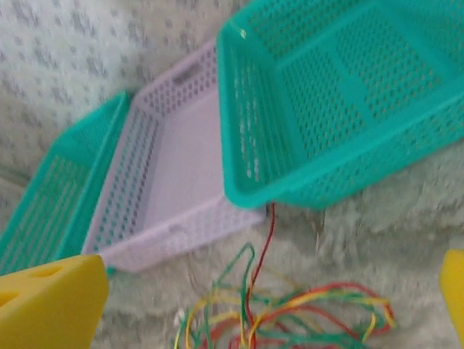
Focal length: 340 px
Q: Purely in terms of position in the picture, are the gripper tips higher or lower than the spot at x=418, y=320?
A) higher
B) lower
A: A
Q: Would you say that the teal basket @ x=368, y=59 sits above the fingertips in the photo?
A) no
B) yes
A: B
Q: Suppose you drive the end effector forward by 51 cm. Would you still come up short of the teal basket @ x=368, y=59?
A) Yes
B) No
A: B
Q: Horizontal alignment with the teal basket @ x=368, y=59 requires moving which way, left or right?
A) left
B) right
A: B
